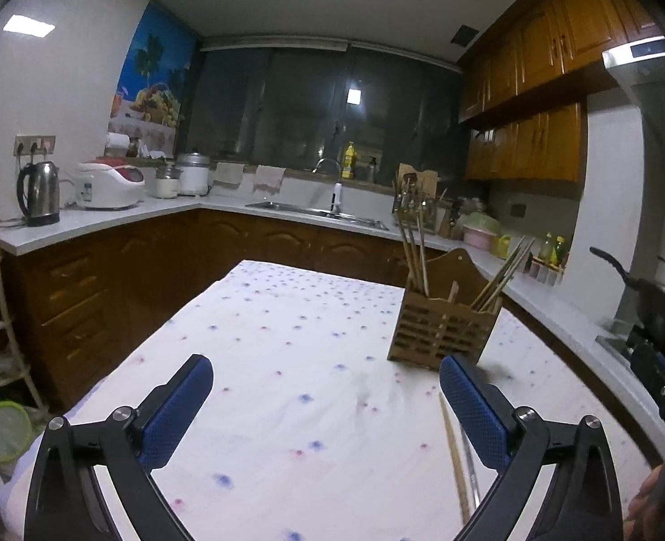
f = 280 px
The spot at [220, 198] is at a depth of 67.2 inches.
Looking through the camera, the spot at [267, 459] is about 8.0 inches away.
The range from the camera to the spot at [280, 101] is 74.5 inches.
